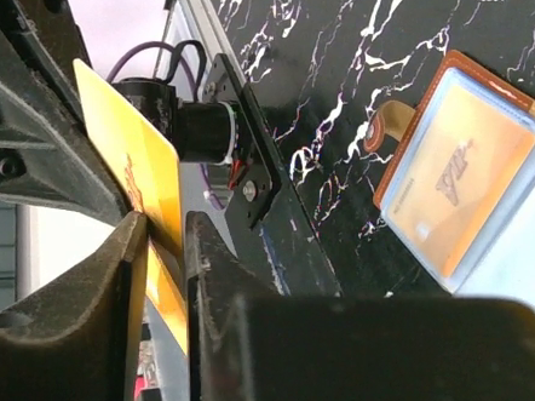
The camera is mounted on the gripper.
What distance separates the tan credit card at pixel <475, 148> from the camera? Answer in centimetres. 25.1 centimetres
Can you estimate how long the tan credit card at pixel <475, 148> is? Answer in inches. 3.3 inches
